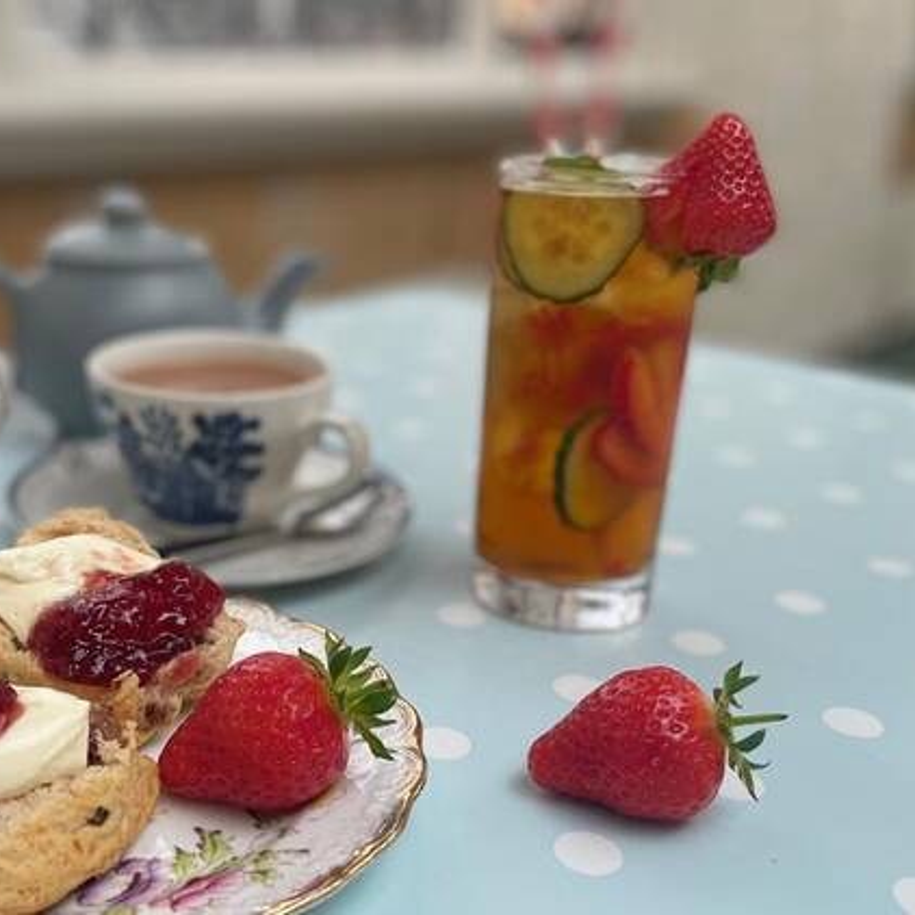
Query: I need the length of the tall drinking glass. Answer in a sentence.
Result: I'd say 0.142m.
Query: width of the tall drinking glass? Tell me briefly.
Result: Around 0.059m across.
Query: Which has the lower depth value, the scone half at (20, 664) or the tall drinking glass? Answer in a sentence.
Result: The nearer one is the scone half.
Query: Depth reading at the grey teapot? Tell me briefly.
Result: Roughly 0.703m from the viewpoint.
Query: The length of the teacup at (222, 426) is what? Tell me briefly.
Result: Roughly 0.098m.
